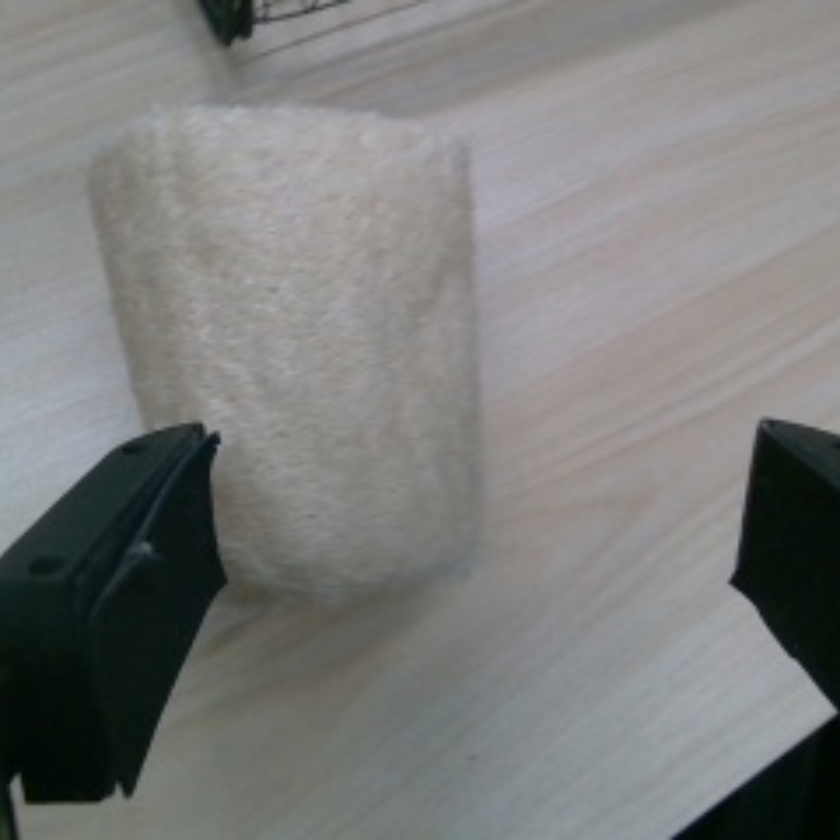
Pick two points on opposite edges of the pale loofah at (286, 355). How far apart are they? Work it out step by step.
True span: about 6.9 cm
Edge pixels: (278, 110), (295, 592)
Apparent span = sqrt((295 - 278)^2 + (592 - 110)^2) = 482 px
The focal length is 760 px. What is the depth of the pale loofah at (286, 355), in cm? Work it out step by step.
Distance = focal length * true span / apparent span = 760 * 6.9 / 482 = 10.9 cm
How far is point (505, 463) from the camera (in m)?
0.180
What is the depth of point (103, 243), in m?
0.119
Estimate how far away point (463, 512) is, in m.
0.123
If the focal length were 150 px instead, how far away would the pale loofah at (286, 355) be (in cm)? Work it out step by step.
Distance = focal length * true span / apparent span = 150 * 6.9 / 482 = 2.1 cm
